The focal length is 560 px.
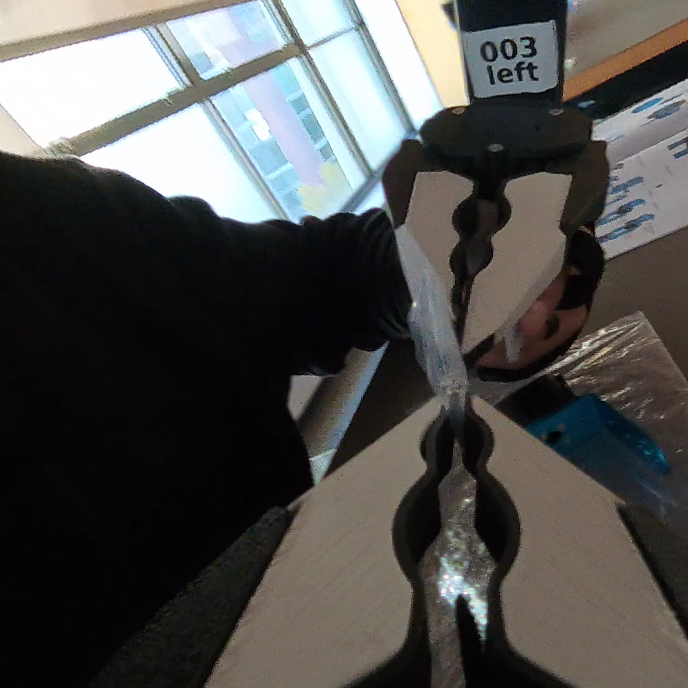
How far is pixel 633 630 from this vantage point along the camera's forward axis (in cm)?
6.1

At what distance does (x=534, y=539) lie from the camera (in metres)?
0.079

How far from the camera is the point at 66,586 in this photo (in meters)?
0.311

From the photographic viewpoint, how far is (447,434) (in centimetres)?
12.1

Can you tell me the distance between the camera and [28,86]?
226.3 cm

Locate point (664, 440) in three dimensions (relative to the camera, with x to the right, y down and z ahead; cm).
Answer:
(15.5, 4.7, 24.2)

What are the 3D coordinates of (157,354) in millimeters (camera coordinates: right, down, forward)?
(-117, 15, 408)

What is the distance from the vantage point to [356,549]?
8.3 cm

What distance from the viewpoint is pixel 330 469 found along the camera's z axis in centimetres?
40.5

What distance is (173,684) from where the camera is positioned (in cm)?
6.6

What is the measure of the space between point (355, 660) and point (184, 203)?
1.484ft

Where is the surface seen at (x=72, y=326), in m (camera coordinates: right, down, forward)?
(-0.153, -0.002, 0.378)

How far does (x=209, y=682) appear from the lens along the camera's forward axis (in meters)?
0.065
